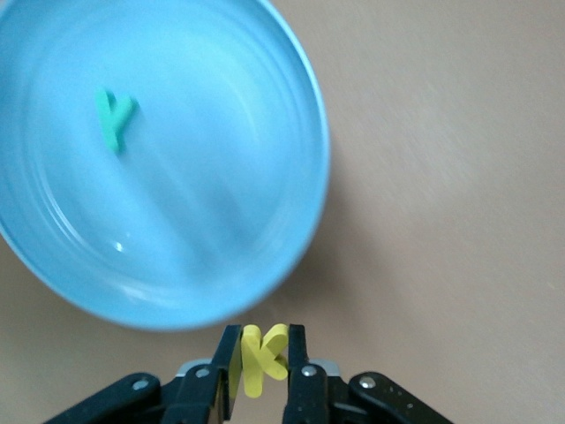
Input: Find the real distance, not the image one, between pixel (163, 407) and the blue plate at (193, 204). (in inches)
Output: 4.7 in
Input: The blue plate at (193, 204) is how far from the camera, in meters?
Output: 0.201 m
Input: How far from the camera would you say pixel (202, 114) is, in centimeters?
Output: 19.0 cm
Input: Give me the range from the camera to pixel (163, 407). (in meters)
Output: 0.103 m
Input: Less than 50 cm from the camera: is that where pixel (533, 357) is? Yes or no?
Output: Yes
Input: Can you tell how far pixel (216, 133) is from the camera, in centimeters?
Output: 19.2 cm
